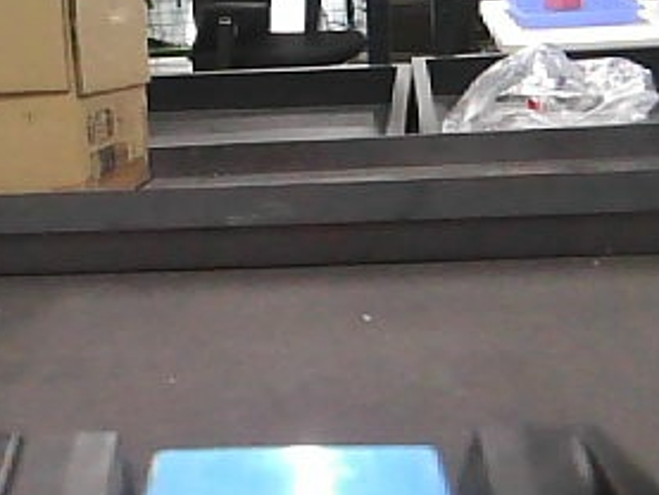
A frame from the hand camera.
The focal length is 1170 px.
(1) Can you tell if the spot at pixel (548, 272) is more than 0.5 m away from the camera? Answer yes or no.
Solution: yes
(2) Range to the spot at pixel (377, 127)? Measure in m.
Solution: 1.65 m
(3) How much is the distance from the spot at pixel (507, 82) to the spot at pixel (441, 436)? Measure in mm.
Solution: 1025 mm
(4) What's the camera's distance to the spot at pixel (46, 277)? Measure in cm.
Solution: 101 cm
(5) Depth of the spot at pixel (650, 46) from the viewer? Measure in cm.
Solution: 185 cm
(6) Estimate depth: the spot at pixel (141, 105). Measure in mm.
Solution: 1175 mm
